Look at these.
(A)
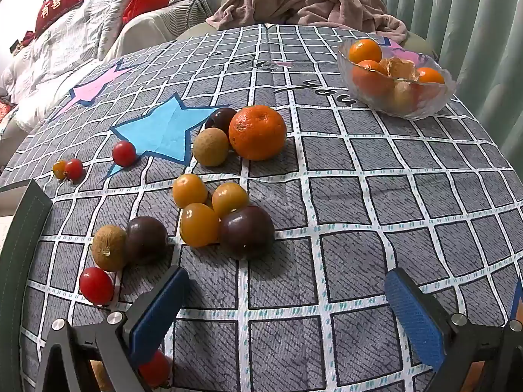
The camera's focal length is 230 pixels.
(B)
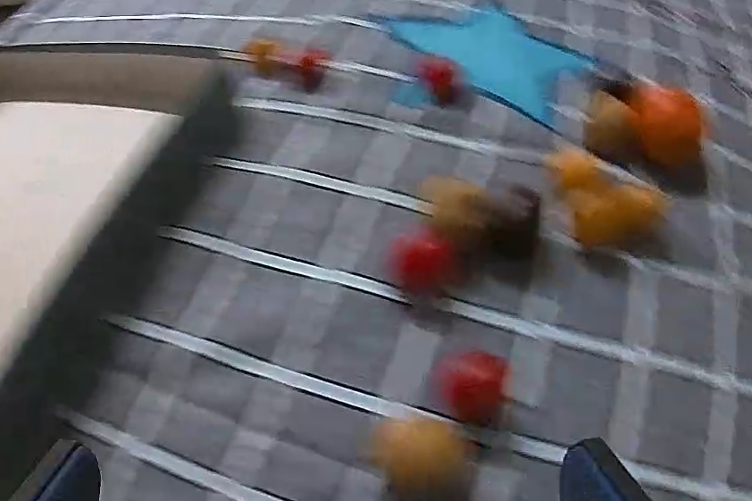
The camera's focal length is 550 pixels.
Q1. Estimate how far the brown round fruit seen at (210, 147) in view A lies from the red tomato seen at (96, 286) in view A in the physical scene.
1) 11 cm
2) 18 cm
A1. 1

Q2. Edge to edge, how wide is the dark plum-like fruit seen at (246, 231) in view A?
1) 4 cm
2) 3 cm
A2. 2

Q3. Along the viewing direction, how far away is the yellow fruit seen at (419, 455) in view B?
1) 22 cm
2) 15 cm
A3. 2

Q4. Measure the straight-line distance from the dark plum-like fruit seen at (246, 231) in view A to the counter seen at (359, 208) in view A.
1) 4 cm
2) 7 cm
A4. 2

